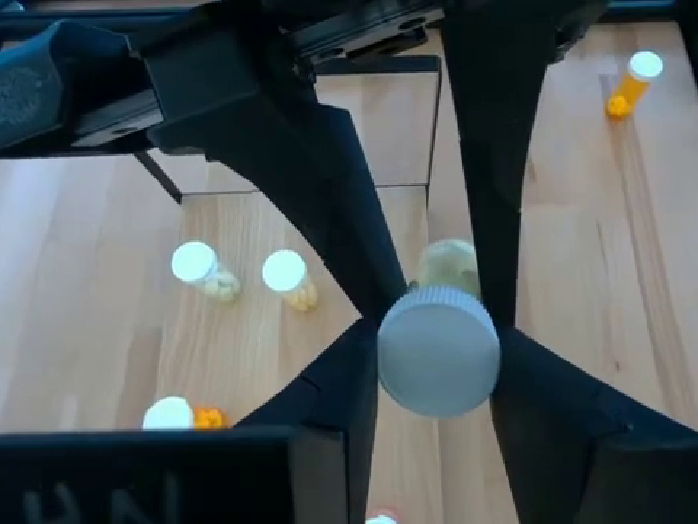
Estimate depth: the white cap at [391, 347]. Tell me briefly.
Close to 9.8 centimetres.
How much distance separates the camera from point [466, 499]? Answer in a sentence.
I'd estimate 33.3 centimetres.
What's the distance to point [429, 96] from the camera position? Tell me briefly.
About 46.7 centimetres from the camera.
Which is nearer to us in this shot, point [621, 255] or point [146, 454]? Tell me briefly.
Point [146, 454], I think.
Now find how far point [621, 255] is from the white cap at [391, 347]. Tell me briefly.
Best guess: 36.6 centimetres.
How far apart are point [557, 271] and point [466, 499] in real space, point to point? Tell me briefly.
Roughly 19.7 centimetres in a straight line.
